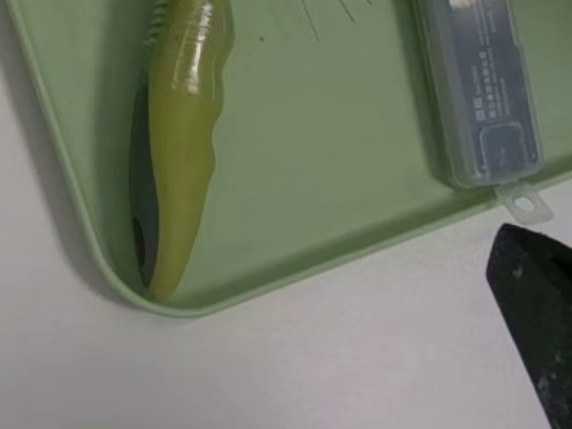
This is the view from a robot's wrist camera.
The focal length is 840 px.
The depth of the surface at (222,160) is 30.7 centimeters.
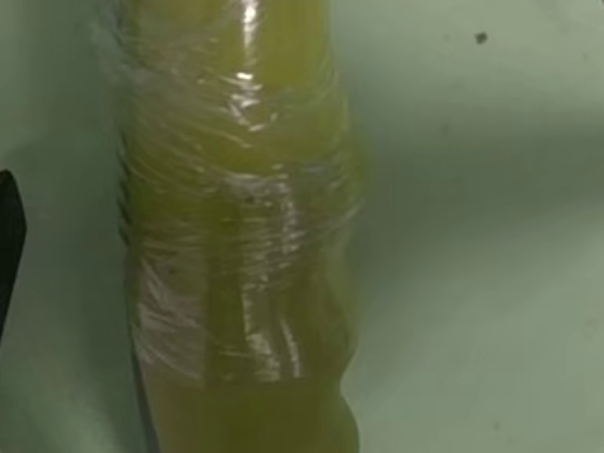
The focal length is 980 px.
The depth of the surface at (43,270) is 14.1 centimeters.
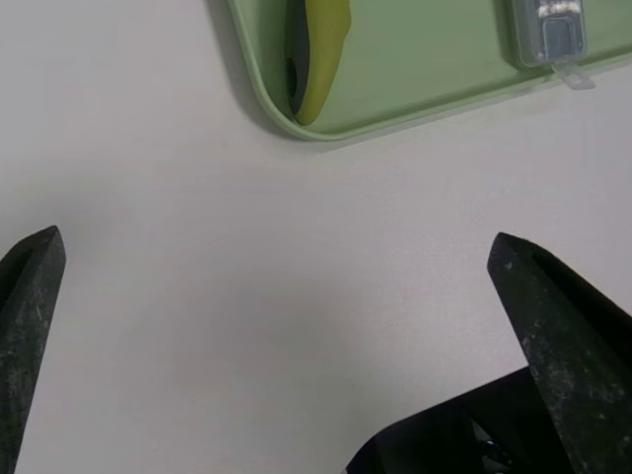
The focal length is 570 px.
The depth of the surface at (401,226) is 29.6 centimeters.
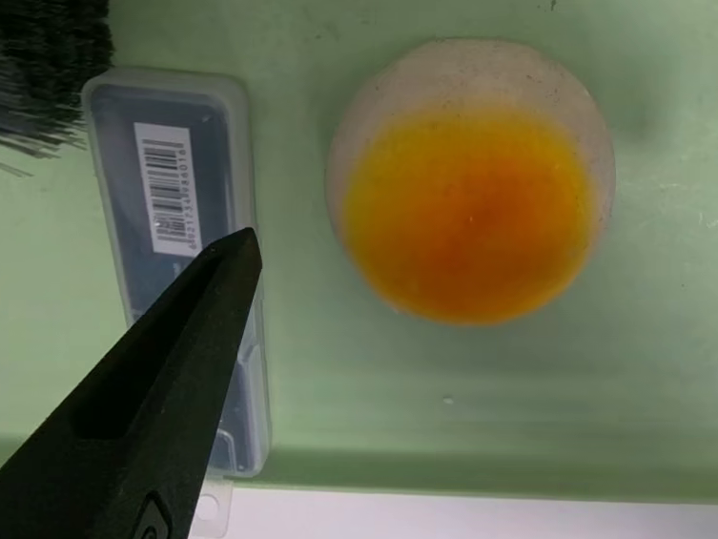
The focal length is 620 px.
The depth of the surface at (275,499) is 23.5 centimeters.
